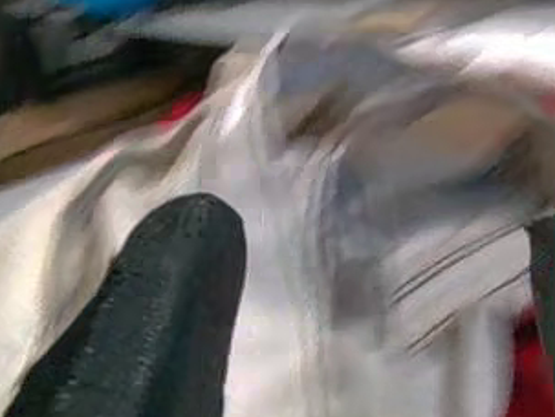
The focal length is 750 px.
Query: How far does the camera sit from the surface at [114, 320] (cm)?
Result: About 7.2 centimetres from the camera.
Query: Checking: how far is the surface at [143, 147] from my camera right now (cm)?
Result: Depth: 31.0 centimetres.
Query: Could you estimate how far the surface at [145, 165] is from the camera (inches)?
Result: Roughly 12.0 inches from the viewpoint.
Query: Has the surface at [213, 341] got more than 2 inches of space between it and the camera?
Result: Yes
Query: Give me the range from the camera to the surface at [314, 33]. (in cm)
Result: It's roughly 27.2 centimetres from the lens.
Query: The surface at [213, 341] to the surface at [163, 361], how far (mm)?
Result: Straight line: 18 millimetres.
